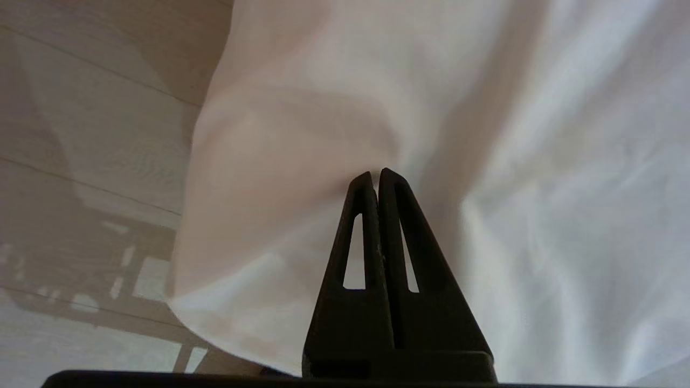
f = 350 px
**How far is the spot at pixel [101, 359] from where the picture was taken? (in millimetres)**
627 millimetres

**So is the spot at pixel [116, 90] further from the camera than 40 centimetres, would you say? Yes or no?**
yes

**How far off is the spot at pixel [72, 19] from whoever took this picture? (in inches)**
22.1 inches

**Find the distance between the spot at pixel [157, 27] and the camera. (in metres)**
0.599 metres

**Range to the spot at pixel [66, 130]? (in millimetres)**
570 millimetres

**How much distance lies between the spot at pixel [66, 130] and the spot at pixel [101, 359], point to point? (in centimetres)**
40.5 centimetres

